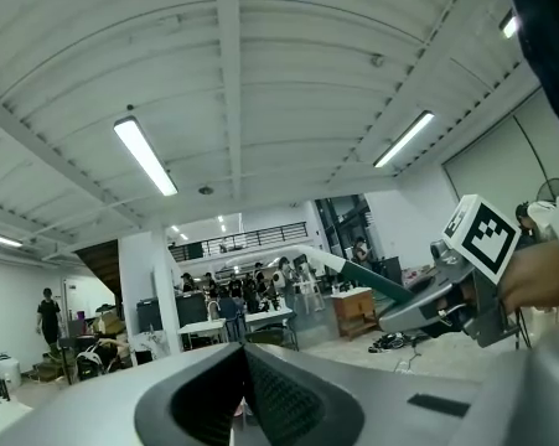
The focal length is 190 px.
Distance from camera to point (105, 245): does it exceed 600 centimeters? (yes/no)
No
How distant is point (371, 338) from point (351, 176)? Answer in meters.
About 3.121 meters
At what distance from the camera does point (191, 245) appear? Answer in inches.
About 233.2 inches
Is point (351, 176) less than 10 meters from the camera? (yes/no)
Yes
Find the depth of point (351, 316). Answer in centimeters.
About 287.9 centimeters
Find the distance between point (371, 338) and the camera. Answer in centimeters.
About 261.6 centimeters
